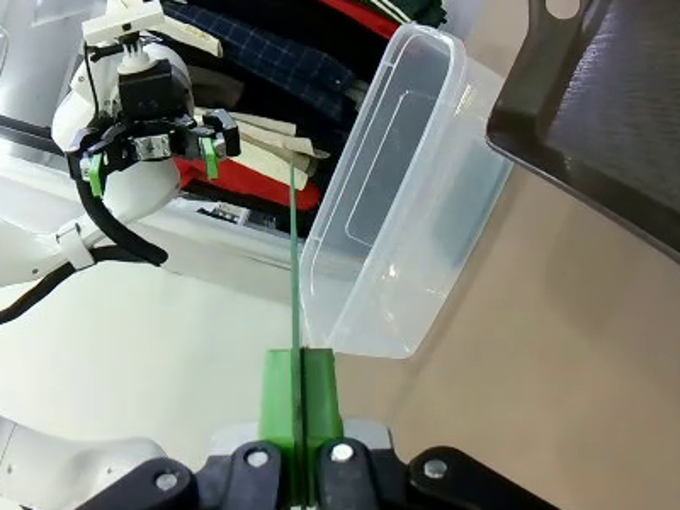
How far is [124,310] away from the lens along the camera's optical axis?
179.5 cm

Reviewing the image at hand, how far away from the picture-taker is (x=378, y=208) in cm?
71.7

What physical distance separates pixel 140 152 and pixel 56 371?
1530 millimetres

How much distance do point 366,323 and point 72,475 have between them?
1.576ft

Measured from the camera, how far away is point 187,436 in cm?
191.8

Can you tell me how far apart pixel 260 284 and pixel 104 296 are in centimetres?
50.4

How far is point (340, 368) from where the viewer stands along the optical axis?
31.73 inches

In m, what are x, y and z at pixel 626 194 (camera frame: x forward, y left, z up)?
(0.306, -0.154, 0.030)

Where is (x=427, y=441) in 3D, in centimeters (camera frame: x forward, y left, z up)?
(55.1, -8.2, -17.3)

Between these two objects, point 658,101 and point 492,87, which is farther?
point 492,87

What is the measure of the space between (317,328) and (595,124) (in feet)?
1.201

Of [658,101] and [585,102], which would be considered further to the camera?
[585,102]

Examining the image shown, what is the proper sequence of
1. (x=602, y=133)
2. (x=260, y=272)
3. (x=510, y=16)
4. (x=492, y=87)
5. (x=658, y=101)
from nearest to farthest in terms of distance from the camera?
1. (x=658, y=101)
2. (x=602, y=133)
3. (x=492, y=87)
4. (x=510, y=16)
5. (x=260, y=272)

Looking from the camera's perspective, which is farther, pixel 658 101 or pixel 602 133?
pixel 602 133

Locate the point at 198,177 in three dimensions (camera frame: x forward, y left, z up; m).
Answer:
(2.038, 0.481, 0.261)

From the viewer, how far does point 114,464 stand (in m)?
0.778

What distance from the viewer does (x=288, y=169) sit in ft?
6.156

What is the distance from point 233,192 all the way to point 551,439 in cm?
178.1

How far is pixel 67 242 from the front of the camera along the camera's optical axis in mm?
709

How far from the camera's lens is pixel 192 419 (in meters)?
1.909

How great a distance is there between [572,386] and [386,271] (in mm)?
205

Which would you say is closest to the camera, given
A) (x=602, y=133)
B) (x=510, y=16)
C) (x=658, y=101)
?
(x=658, y=101)

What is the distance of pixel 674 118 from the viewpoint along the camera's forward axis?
0.933 ft
